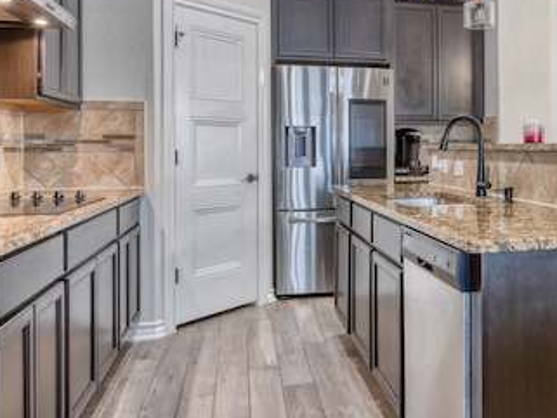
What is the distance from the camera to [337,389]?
8.68 feet

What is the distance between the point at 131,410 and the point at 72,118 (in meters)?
1.74

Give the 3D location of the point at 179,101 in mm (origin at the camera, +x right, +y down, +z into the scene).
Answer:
(-596, -681, 3454)

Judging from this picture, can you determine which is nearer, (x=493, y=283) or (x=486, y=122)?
(x=493, y=283)

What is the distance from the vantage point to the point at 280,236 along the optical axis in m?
4.18

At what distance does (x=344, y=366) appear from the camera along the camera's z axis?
289cm

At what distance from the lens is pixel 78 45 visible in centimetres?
333

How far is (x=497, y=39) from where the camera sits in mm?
4223

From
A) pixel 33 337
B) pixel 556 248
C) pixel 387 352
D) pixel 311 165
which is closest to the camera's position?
pixel 556 248

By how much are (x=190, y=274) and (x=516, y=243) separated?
2601 millimetres

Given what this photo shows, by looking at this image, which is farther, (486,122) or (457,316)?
(486,122)

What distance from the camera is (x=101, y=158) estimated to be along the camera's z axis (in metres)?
3.47

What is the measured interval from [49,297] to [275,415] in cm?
107

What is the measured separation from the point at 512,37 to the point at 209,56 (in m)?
2.57

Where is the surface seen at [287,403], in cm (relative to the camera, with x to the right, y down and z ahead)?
(6, 87, 256)

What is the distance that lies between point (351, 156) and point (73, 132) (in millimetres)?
1919

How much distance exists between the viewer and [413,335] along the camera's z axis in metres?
1.82

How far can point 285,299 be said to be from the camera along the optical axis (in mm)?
4234

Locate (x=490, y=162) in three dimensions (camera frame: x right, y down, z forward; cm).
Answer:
(106, -23, 252)

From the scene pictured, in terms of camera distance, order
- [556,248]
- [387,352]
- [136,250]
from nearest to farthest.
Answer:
[556,248]
[387,352]
[136,250]

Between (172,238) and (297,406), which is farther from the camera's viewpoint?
(172,238)

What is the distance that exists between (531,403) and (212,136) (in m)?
2.73

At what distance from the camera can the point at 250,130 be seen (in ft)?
12.7
